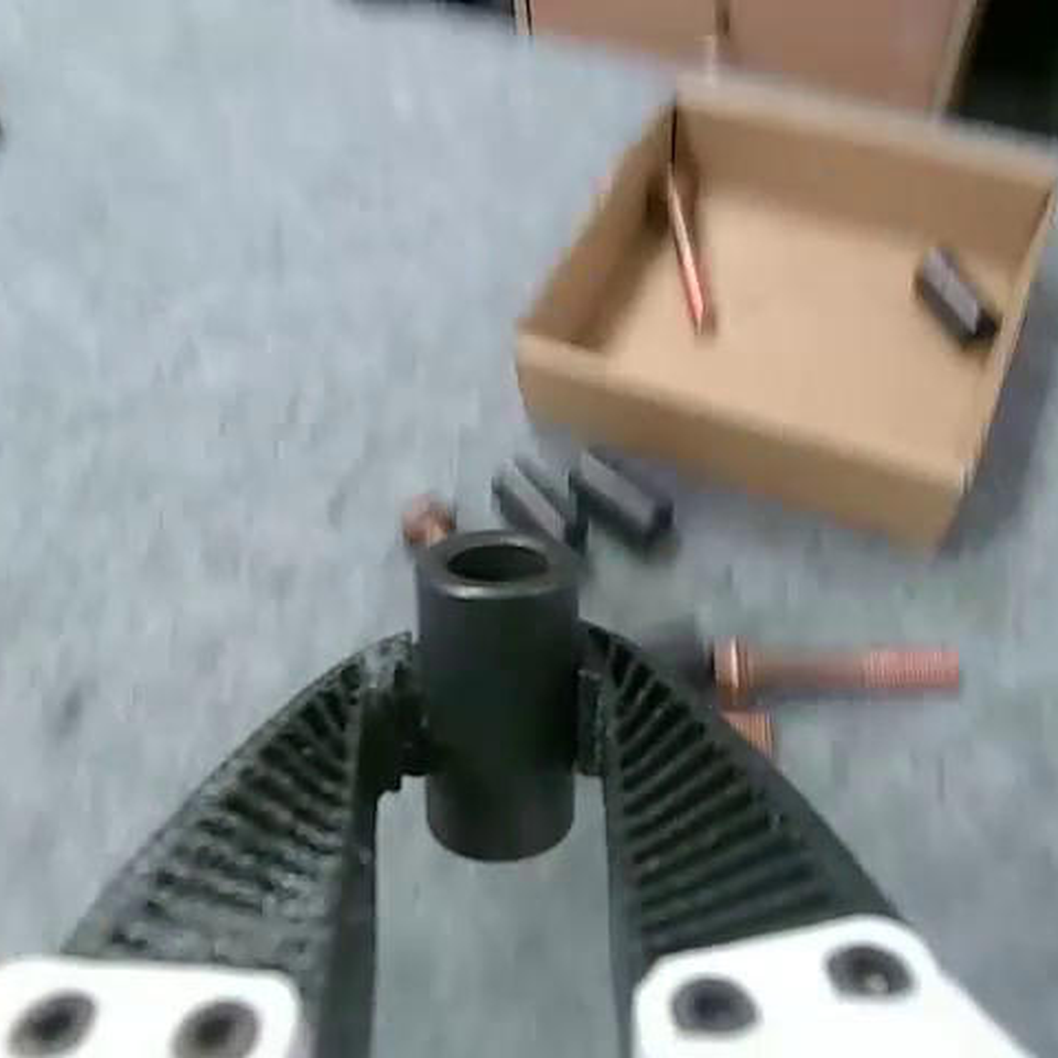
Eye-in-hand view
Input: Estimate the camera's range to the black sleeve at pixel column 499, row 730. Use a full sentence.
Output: The black sleeve at pixel column 499, row 730 lies at roughly 11.9 cm from the camera.
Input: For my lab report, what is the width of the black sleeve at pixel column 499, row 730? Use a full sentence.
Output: The span of the black sleeve at pixel column 499, row 730 from edge to edge is 2.0 cm.
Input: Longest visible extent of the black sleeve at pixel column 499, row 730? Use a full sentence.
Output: In the real world, the longest dimension of the black sleeve at pixel column 499, row 730 is about 4.2 cm.
